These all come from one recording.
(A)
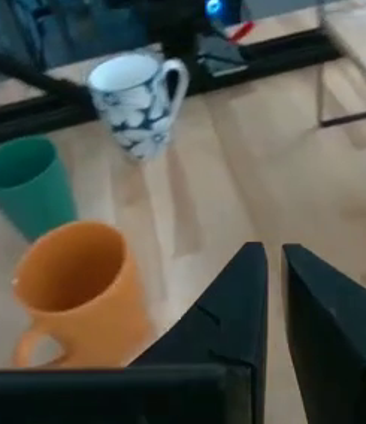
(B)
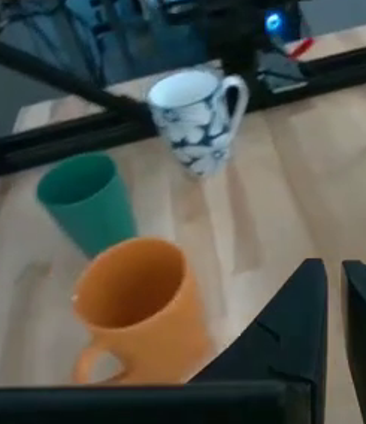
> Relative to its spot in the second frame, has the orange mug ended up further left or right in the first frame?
left
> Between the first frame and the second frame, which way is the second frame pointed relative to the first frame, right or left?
left
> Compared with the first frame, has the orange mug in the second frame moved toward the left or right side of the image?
right
